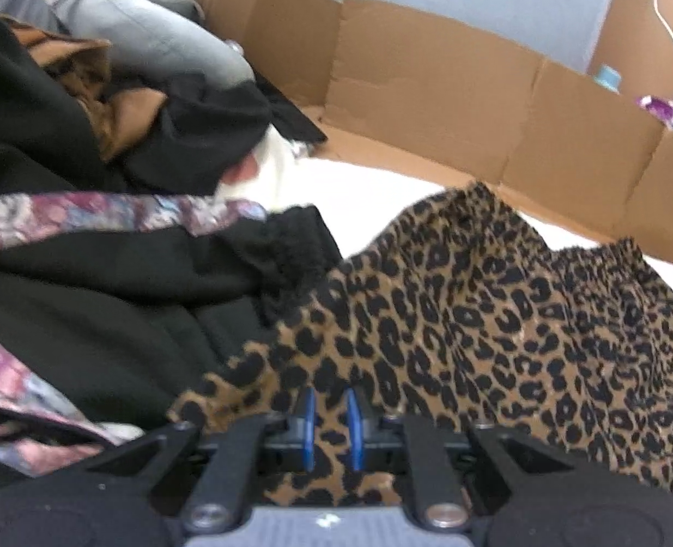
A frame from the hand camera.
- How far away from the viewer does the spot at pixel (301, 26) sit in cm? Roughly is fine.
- About 51 cm from the camera.
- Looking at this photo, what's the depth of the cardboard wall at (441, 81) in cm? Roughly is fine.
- The depth is 50 cm.
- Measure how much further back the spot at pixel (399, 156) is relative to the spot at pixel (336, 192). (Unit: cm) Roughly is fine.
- 16 cm farther.
